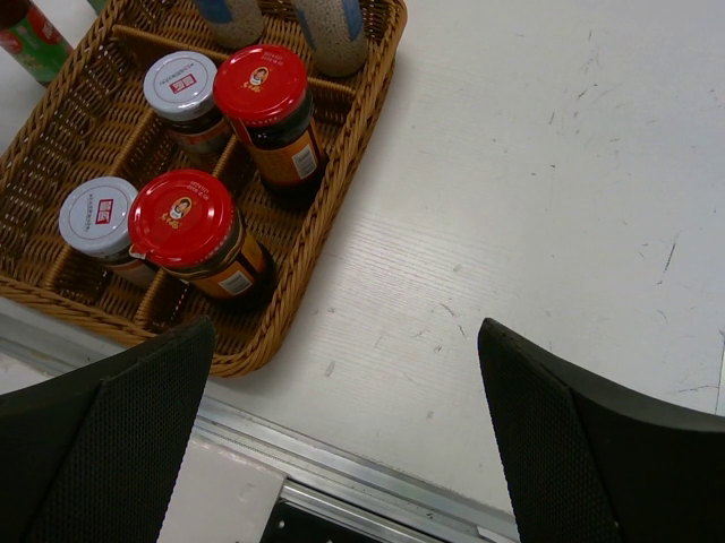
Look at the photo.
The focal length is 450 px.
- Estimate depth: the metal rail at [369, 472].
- 357 millimeters.
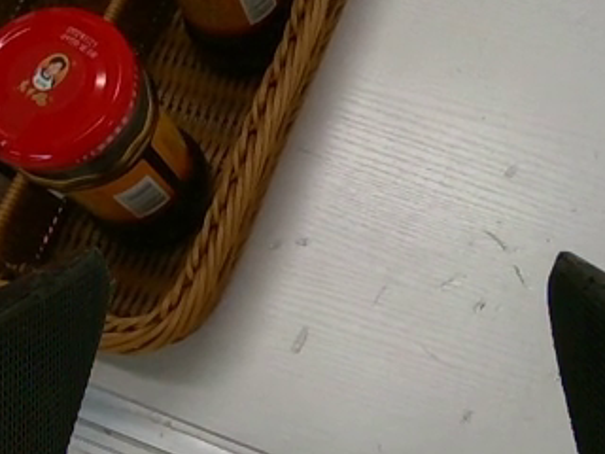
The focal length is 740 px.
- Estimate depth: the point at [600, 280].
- 121 millimeters.
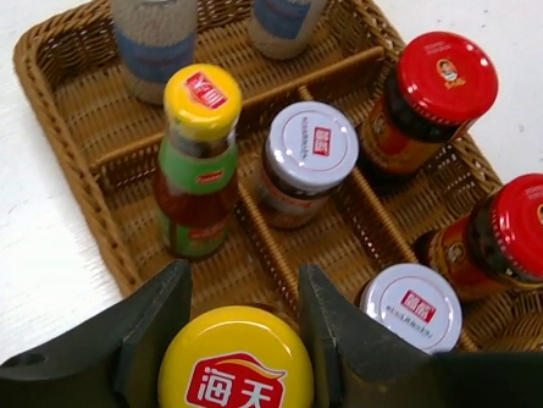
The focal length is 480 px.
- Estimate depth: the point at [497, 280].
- 301 millimeters.
